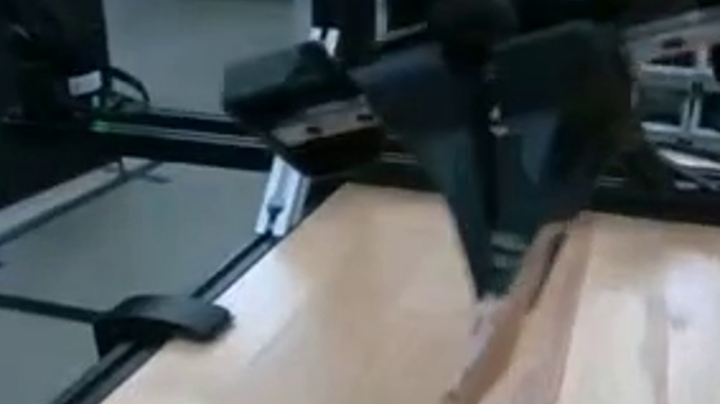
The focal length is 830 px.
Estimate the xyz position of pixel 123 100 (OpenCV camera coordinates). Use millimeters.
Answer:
(-182, -77, 695)

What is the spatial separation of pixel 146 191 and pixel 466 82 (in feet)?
9.769

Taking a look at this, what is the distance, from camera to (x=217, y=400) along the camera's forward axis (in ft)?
1.146

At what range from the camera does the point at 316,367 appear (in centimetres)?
37.4

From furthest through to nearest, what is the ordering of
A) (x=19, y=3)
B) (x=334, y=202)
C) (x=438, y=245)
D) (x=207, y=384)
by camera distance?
(x=19, y=3), (x=334, y=202), (x=438, y=245), (x=207, y=384)

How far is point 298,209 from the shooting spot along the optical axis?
541mm

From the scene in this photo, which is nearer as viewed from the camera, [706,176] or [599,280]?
[599,280]

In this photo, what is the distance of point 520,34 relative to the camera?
231 mm

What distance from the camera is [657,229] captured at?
20.68 inches

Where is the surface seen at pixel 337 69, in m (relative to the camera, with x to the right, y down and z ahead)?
(-0.006, -0.040, 0.270)

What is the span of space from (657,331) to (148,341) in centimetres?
24.7

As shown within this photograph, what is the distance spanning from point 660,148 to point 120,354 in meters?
0.403

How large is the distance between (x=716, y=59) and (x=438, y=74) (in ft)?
0.269

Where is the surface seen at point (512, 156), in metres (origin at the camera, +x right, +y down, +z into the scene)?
(0.043, -0.012, 0.231)

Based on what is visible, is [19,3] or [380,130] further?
[19,3]

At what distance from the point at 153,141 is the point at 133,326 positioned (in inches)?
11.24

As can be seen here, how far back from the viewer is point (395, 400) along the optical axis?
0.348 metres

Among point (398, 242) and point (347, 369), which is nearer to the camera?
point (347, 369)

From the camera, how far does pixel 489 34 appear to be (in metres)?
0.231

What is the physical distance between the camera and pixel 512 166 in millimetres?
230

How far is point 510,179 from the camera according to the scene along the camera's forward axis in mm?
229

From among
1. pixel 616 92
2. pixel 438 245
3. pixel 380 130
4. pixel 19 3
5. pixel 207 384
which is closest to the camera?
pixel 616 92

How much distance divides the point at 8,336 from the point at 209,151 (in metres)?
1.684
